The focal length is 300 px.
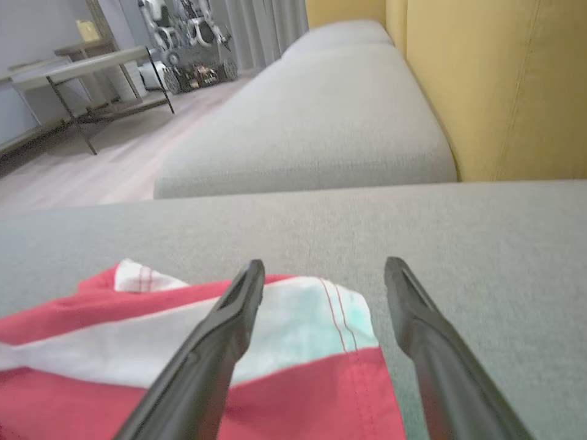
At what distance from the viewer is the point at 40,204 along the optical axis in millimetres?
1497

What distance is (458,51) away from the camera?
0.494 m

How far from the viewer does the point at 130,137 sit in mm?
2141

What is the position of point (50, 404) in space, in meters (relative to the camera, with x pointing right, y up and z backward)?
(-0.095, -0.071, -0.115)

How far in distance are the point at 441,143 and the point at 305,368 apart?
0.479 metres

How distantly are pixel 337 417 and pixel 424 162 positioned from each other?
435 mm

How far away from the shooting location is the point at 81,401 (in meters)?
0.112

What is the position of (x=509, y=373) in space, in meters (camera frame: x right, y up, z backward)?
(0.113, -0.080, -0.141)

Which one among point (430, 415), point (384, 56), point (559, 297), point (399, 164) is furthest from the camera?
point (384, 56)

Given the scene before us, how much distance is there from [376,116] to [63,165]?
2034 mm

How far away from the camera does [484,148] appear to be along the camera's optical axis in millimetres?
419

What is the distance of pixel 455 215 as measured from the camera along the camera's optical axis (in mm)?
261

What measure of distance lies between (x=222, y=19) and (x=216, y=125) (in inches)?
128.97

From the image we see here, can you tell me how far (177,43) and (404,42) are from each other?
2.730 metres

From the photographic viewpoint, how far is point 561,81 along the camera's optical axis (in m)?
0.315

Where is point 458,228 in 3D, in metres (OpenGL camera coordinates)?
(0.139, -0.007, -0.244)

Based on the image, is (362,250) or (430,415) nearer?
(430,415)

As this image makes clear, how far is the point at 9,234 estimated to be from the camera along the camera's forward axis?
421 millimetres

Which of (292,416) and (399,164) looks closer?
(292,416)

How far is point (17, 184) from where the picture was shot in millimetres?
1800

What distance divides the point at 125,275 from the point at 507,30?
1.495ft

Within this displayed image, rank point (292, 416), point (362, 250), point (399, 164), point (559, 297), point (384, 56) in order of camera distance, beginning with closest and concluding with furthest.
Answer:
point (292, 416) → point (559, 297) → point (362, 250) → point (399, 164) → point (384, 56)

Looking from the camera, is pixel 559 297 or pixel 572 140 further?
pixel 572 140
